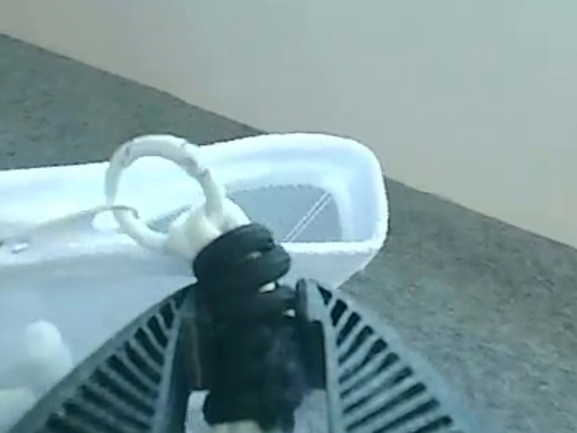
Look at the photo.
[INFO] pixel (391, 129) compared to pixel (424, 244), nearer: pixel (424, 244)
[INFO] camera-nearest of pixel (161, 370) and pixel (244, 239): pixel (161, 370)
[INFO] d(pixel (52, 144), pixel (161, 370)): 44.0 cm
